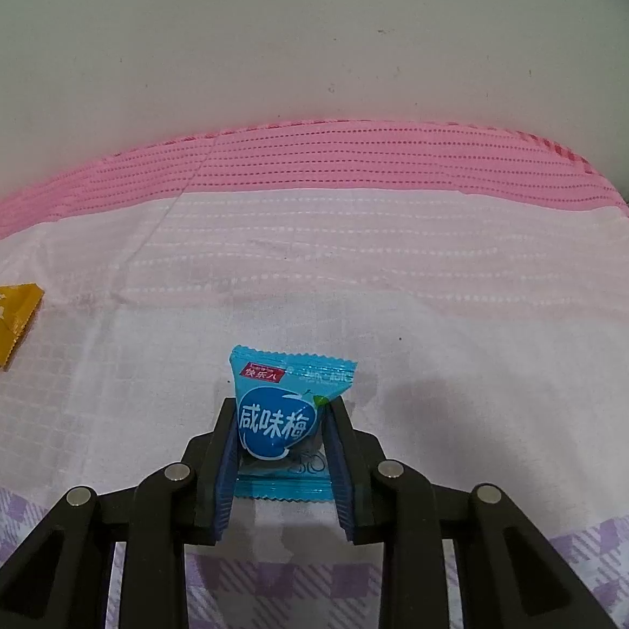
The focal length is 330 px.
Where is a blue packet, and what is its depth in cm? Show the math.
Pixel: (282, 391)
Edge pixels: (281, 459), (293, 354)
Size in pixels = √((293 - 281)² + (459 - 354)²) = 106 px
True size ≈ 3.7 cm
Distance from the camera = focal length · true size / size in pixels = 330 · 3.7 / 106 = 11.5 cm
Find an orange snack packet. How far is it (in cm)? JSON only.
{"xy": [0, 320], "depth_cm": 16.0}
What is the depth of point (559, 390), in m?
0.12
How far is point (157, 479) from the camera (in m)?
0.07
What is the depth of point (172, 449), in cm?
12.4
